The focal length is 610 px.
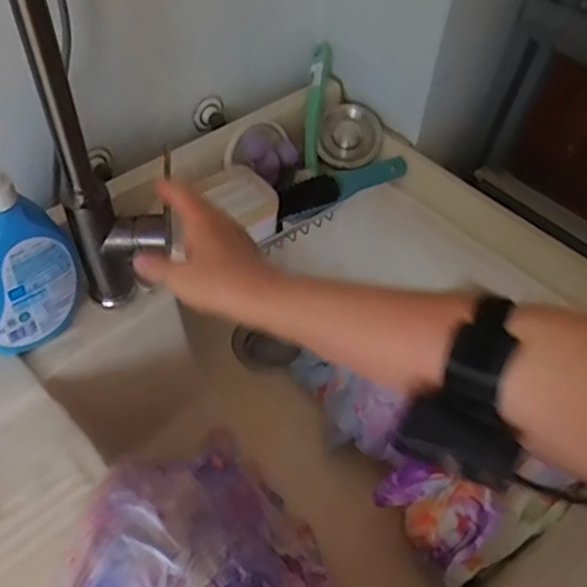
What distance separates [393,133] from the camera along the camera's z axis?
74.3 centimetres

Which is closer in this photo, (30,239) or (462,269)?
(30,239)

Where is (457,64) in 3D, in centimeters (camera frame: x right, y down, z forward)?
(18.6, -25.9, 68.8)

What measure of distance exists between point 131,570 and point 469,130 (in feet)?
2.01

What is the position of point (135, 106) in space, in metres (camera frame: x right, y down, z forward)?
(-0.196, -0.231, 0.753)

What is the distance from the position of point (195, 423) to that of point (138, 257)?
1.382ft

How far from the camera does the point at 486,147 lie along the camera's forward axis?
77.7 centimetres

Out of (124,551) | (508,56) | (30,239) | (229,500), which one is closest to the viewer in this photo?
(124,551)

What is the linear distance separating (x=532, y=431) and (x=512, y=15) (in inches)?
18.87

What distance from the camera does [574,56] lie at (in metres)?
0.63

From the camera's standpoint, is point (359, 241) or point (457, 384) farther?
point (359, 241)

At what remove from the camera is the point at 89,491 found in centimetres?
49.2

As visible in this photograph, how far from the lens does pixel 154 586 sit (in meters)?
0.43

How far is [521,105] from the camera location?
728 mm

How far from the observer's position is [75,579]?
0.43m

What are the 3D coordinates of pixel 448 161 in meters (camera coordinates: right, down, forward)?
(0.208, -0.177, 0.812)

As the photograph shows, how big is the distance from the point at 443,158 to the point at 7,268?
0.56m

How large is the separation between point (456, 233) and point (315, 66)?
263 millimetres

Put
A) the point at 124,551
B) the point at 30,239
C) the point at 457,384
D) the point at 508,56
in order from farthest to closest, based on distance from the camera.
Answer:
1. the point at 508,56
2. the point at 30,239
3. the point at 124,551
4. the point at 457,384

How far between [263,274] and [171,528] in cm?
21.3

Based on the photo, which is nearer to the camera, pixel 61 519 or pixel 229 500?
pixel 61 519

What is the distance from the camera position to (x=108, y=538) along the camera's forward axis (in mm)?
454

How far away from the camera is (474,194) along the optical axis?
69.9 centimetres
